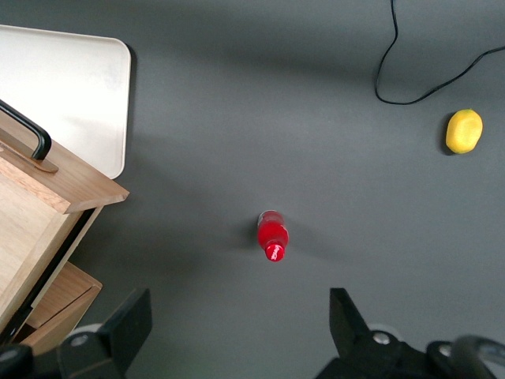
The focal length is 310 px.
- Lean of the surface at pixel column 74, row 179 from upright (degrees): 1
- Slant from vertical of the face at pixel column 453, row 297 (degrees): 90
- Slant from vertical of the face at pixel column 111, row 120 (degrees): 90
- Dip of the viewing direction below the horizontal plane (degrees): 83
